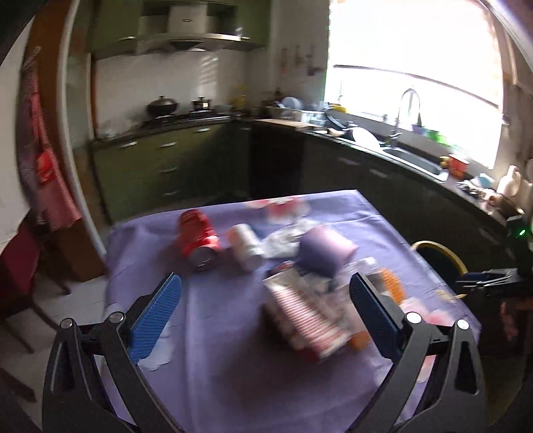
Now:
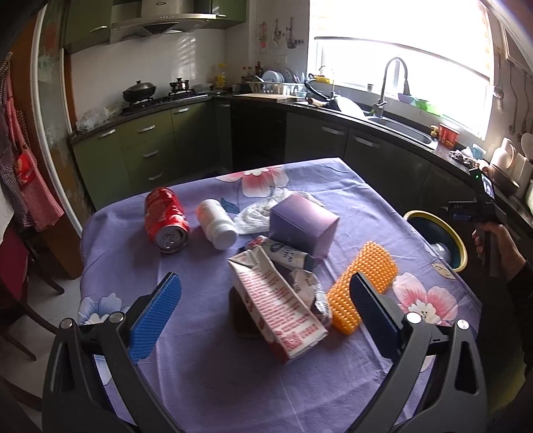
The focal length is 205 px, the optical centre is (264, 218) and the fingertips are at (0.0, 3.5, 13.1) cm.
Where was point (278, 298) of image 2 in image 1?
[308, 312]
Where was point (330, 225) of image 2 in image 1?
[349, 254]
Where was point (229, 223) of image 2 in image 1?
[258, 248]
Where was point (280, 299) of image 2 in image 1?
[310, 313]
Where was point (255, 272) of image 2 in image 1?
[288, 290]
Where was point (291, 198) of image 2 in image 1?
[316, 228]
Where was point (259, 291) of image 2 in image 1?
[292, 306]
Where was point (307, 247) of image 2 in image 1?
[328, 273]
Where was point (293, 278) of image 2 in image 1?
[318, 298]
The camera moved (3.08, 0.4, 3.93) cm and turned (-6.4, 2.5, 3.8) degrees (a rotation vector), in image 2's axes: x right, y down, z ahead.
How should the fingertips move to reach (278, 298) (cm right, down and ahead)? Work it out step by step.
In image 1: (308, 312)
Lens distortion: too large to triangulate
Depth: about 16.8 cm
Right of the camera: about 1.3 cm
Down from the camera: about 6.9 cm
From the fingertips = (right, down, depth) - fingertips = (1.3, 6.9, 16.8) - (0.0, 3.5, 13.1) = (1.3, 3.4, 3.7) cm
Between the fingers? no
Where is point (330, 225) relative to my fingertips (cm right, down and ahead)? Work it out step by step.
In image 1: (349, 254)
Lens distortion: small
Without the rotation = (349, 254) rotated by (6.4, -2.5, -3.8) degrees = (339, 225)
Disparity in x = 339 - 330 = 9 px, too small to triangulate
Depth: about 24.3 cm
Right of the camera: about 8.1 cm
Down from the camera: about 0.8 cm
From the fingertips = (right, down, depth) - fingertips = (8.1, 0.8, 24.3) - (0.0, 3.5, 13.1) = (8.1, -2.7, 11.2) cm
Between the fingers? no
